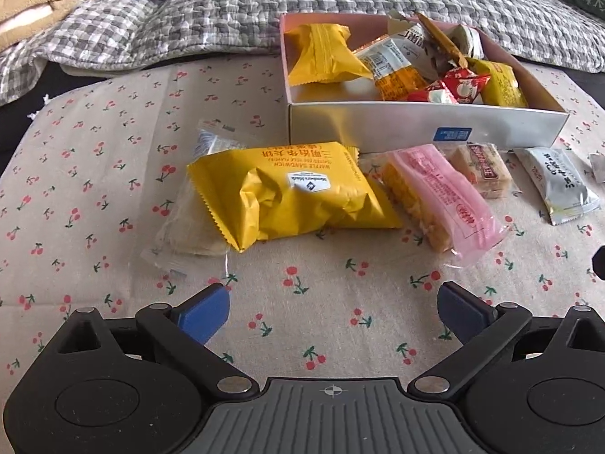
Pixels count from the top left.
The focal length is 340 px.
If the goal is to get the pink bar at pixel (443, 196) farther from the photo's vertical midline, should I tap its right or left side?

Left

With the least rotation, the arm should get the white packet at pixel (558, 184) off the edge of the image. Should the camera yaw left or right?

Left

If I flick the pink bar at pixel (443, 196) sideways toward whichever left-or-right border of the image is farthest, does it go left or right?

Left

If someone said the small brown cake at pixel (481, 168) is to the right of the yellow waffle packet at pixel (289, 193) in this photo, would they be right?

Yes

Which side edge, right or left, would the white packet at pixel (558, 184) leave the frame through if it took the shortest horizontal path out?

Right

